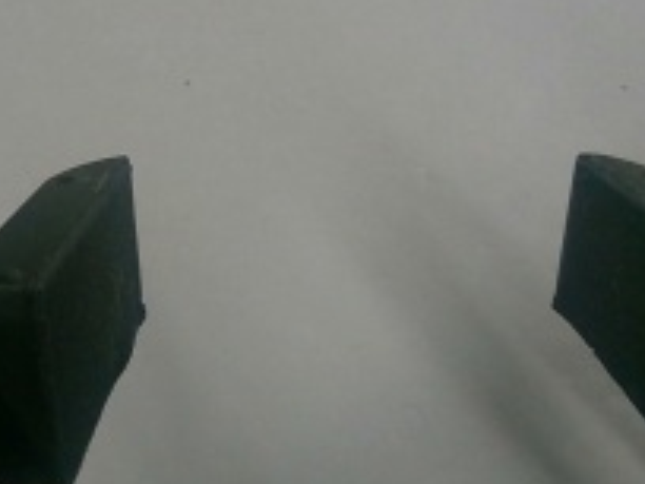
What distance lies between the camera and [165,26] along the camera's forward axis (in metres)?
0.200

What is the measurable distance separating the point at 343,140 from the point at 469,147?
0.031 metres

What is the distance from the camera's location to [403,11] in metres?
0.181

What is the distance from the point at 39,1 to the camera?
218mm

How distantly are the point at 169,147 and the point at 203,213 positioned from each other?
2.4 cm

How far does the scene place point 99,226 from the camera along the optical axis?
8.6cm

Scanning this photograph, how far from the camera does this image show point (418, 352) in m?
0.148

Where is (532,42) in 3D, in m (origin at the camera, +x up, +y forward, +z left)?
(0.049, 0.168, -0.051)

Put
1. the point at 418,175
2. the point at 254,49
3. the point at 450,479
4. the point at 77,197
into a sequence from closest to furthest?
the point at 77,197 < the point at 450,479 < the point at 418,175 < the point at 254,49

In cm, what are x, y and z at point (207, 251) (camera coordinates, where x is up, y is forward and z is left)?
(-0.2, 16.9, 2.9)

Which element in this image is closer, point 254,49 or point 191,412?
point 191,412

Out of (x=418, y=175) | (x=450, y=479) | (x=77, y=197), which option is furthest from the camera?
(x=418, y=175)

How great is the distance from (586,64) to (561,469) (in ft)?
0.300

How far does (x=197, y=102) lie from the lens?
0.187 m

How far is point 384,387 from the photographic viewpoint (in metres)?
0.147

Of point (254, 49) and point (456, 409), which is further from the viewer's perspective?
point (254, 49)

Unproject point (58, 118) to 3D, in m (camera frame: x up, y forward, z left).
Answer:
(0.036, 0.197, 0.077)

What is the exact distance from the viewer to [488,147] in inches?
6.34

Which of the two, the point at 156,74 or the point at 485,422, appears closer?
the point at 485,422

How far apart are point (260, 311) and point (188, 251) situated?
0.026 meters

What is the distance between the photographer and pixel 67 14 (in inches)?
8.34

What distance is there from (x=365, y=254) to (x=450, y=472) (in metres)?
0.050

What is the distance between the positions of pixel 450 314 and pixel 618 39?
0.078 m
